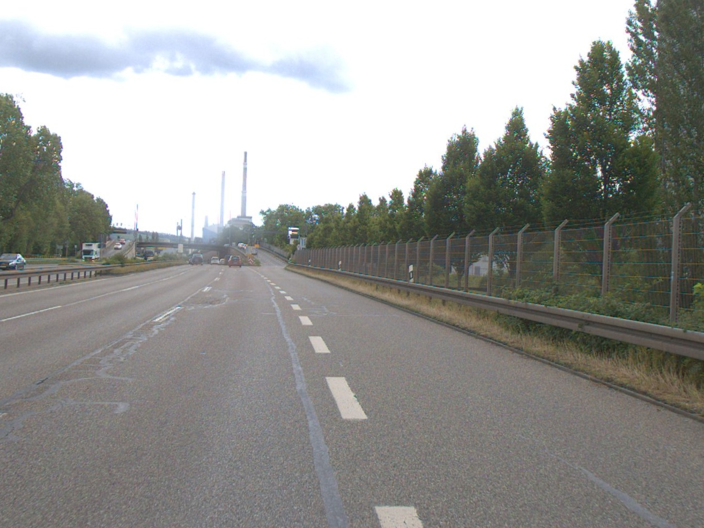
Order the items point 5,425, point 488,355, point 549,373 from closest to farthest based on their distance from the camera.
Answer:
1. point 5,425
2. point 549,373
3. point 488,355

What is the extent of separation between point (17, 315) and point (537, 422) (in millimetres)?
17181

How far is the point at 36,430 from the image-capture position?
7.44 m

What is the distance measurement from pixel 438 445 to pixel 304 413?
1.98m

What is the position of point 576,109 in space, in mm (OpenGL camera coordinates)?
(5806, 3817, -22542)

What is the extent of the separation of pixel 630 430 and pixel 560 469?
75.2 inches

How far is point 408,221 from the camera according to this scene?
4607cm

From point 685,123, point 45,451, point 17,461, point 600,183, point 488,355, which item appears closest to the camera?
point 17,461

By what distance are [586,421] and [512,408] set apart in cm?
88

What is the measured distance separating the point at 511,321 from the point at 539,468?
35.8 feet

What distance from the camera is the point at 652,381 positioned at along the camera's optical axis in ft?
34.1

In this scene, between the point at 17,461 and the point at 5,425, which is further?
the point at 5,425

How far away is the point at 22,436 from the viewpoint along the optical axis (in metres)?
7.26

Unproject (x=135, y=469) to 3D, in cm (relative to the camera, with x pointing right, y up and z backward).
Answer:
(-153, -139, -612)

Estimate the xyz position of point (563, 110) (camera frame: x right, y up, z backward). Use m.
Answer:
(5.62, 3.90, -23.13)

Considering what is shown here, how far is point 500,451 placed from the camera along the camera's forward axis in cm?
700

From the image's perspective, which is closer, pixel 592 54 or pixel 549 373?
pixel 549 373

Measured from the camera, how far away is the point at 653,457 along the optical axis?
22.5ft

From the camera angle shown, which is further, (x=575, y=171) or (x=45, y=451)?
(x=575, y=171)

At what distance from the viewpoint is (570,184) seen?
22075mm

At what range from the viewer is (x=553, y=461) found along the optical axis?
665 cm

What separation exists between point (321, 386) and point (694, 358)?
4.41 meters

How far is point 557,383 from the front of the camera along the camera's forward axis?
36.1 ft
